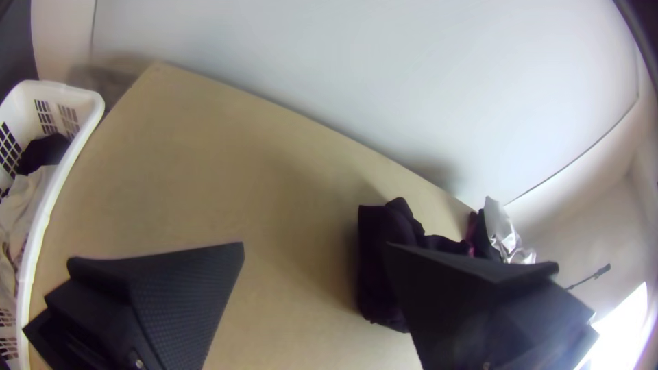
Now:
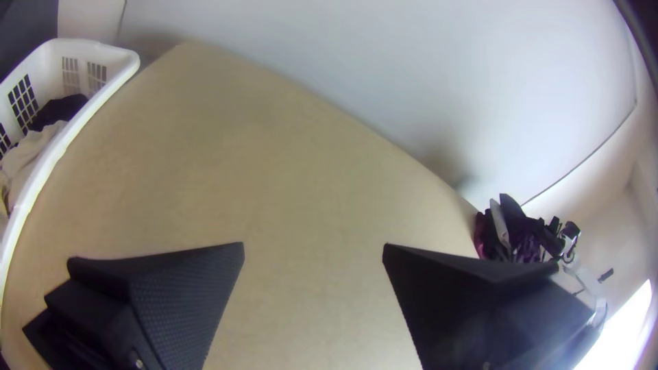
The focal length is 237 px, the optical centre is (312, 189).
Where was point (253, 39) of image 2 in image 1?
[224, 55]
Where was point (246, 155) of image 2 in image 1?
[216, 202]
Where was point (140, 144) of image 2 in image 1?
[115, 204]
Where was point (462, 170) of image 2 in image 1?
[447, 172]
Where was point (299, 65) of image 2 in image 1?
[274, 79]
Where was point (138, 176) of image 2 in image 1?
[118, 238]
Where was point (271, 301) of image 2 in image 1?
[249, 342]
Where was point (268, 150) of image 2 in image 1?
[239, 192]
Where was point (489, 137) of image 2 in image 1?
[479, 140]
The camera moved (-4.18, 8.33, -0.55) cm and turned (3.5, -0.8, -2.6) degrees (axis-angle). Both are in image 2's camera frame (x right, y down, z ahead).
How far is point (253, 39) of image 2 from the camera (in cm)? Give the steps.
Match in image 1: (224, 55)
Lens distortion: too large to triangulate
Depth ~ 51.5 cm
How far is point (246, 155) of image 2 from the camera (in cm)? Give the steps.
Match in image 1: (216, 202)
Lens distortion: small
Without the rotation = (216, 202) rotated by (-3.5, 0.8, 2.6) degrees = (219, 212)
Parallax in y = 212 - 155 = 57 px
Pixels from centre = 212 - 189 = 23 px
Depth = (focal length * move down - pixels from centre * move ahead) / parallax = (237 * 8.33 - 23 * (-0.55)) / 57 = (1974.21 - (-12.65)) / 57 = 1986.86 / 57 = 34.9 cm
